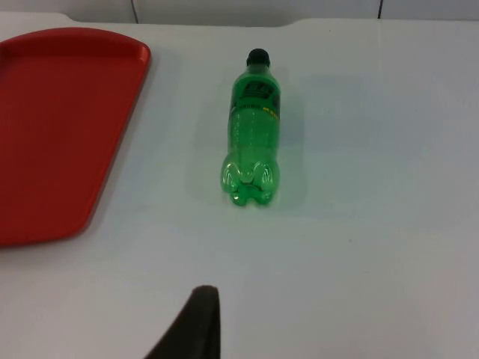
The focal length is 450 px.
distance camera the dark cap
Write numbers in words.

twenty-three inches

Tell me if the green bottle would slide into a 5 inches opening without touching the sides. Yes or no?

yes

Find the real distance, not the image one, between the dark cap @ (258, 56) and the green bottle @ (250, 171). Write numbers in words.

eight inches

